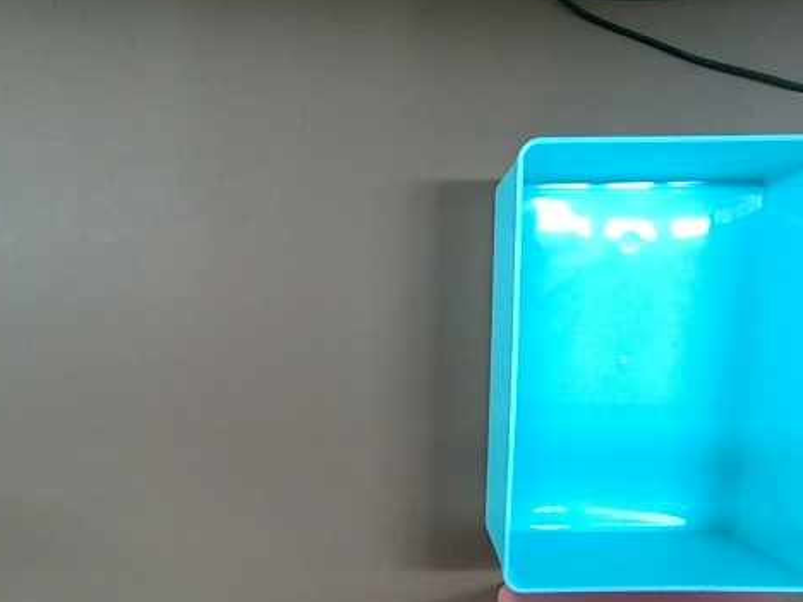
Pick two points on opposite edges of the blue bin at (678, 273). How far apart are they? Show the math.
Actual span ~ 31.6 cm
Opposite edges: (672, 138), (672, 589)
Apparent span = 589 - 138 = 451 px
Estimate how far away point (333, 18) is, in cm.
52.1
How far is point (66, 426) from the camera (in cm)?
57.2
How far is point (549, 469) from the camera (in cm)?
56.8
